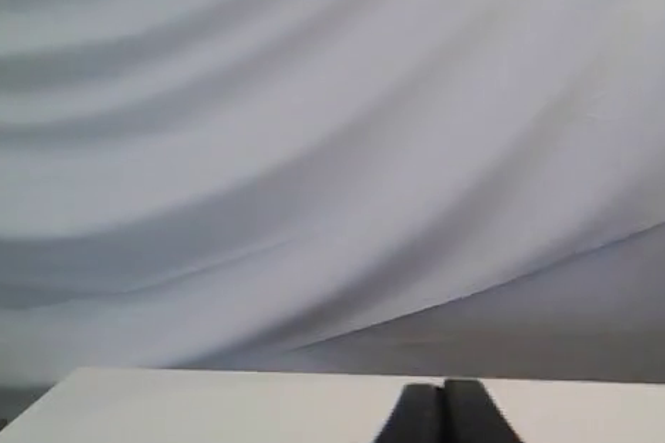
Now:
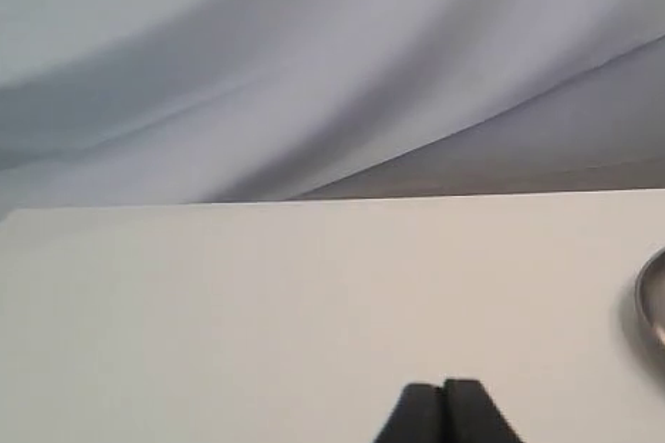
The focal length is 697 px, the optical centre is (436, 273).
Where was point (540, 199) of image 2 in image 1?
[544, 386]
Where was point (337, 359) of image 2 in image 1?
out of view
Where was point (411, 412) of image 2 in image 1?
on the gripper
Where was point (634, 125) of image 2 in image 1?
[632, 301]
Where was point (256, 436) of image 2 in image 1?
out of view
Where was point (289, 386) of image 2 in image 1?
out of view
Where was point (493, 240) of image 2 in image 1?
hidden
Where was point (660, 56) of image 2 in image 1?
[654, 245]
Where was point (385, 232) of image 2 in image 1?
hidden
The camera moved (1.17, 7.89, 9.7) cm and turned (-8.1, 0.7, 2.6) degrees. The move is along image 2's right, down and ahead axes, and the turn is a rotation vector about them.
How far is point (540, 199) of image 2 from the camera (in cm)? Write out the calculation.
Same point in image 1: (544, 386)
Lens distortion: small
Without the rotation = (544, 386) rotated by (8.1, -0.7, -2.6) degrees = (537, 282)
Disparity in y = 282 - 199 = 83 px
Pixels from centre = 282 - 273 = 9 px
Depth = (focal length * move down - pixels from centre * move ahead) / disparity = (697 * 7.89 - 9 * 9.7) / 83 = (5499.33 - 87.3) / 83 = 5412.03 / 83 = 65.2 cm
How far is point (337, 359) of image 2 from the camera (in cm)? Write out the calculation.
Same point in image 1: out of view, so can't triangulate
Depth by eye ≈ 45.9 cm
